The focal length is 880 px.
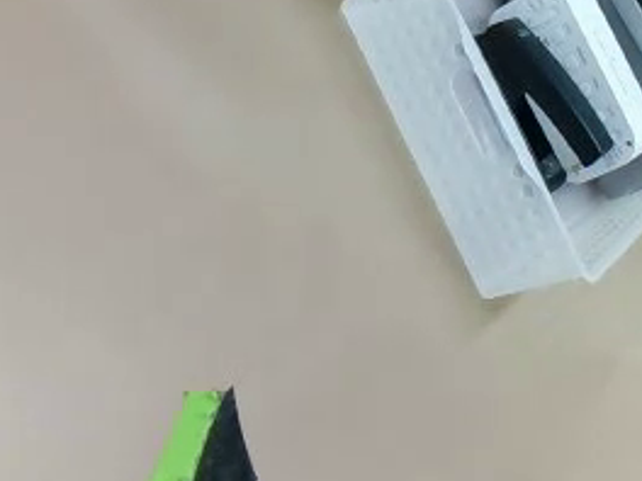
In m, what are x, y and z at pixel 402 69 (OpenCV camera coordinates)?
(0.045, -0.096, 0.485)

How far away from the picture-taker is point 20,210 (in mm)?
327

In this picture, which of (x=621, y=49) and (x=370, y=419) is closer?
(x=370, y=419)

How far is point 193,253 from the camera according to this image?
14.84 inches

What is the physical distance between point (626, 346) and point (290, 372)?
0.31 m

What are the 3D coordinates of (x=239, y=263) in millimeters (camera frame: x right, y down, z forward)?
(-36, 11, 393)

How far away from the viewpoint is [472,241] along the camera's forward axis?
49.3 centimetres

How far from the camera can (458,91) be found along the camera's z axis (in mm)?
462

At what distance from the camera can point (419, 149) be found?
19.51 inches

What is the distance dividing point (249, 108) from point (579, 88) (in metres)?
0.26

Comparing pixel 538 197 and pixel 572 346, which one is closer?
pixel 538 197

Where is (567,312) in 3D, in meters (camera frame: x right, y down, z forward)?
(0.159, 0.049, 0.557)

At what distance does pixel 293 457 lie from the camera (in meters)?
0.38

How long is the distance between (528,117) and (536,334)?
15.6 centimetres

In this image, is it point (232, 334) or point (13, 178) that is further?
point (232, 334)

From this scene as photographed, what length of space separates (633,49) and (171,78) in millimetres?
353

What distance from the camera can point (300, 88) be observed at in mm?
456

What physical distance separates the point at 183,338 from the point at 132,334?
24 millimetres

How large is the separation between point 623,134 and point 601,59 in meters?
0.05

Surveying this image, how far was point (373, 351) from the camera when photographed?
430 mm

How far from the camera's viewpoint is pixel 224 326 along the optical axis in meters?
0.38

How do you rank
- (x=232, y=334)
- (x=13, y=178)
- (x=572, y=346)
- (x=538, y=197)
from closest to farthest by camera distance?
1. (x=13, y=178)
2. (x=232, y=334)
3. (x=538, y=197)
4. (x=572, y=346)

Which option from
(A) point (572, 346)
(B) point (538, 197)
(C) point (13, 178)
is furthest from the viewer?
(A) point (572, 346)
